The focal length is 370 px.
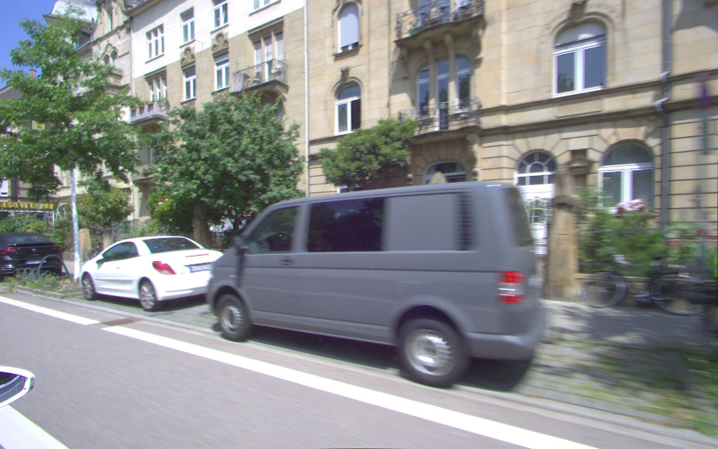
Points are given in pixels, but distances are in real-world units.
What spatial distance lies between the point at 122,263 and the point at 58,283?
3809mm

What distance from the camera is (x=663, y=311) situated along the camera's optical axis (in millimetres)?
6084

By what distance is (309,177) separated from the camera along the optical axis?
17.9m

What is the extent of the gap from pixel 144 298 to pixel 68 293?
10.7 feet

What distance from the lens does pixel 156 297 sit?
7.02m

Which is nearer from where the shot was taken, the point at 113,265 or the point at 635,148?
the point at 113,265

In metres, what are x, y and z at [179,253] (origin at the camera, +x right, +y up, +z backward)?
(-3.67, -0.43, -7.50)

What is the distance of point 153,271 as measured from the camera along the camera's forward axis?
23.2 ft

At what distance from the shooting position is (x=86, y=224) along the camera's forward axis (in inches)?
864

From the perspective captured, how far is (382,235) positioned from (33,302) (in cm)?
905

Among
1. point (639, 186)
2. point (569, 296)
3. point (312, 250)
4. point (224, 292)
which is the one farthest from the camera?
point (639, 186)

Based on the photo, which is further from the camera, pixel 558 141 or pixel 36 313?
pixel 558 141

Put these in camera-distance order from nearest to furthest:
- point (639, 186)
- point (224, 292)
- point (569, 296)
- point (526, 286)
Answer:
point (526, 286) < point (224, 292) < point (569, 296) < point (639, 186)

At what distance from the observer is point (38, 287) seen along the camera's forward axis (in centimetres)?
979

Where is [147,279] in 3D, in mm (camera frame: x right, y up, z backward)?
(-4283, -930, -7428)

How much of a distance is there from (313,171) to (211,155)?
692 centimetres

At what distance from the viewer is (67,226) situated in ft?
66.8

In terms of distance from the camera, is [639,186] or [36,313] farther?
[639,186]

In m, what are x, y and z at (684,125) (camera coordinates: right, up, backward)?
(9.15, 2.88, -10.34)

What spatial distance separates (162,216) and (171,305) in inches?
319

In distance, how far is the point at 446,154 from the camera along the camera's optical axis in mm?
14066

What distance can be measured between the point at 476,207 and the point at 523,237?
49 cm

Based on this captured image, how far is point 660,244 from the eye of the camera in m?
6.80
